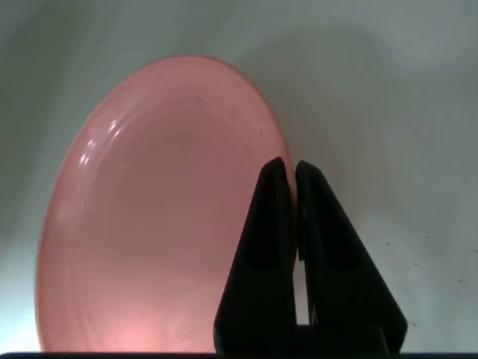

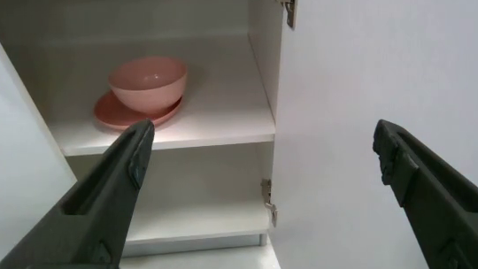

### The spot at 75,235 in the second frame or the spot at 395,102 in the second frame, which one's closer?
the spot at 75,235 in the second frame

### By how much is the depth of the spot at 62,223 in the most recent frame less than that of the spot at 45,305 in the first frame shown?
11.3 cm

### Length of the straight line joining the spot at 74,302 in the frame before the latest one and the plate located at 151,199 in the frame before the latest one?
7.2 cm

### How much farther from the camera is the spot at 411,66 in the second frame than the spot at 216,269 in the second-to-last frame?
3.0 cm

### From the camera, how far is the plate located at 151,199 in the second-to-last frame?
17.8 cm

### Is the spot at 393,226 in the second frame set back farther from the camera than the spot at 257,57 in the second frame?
no

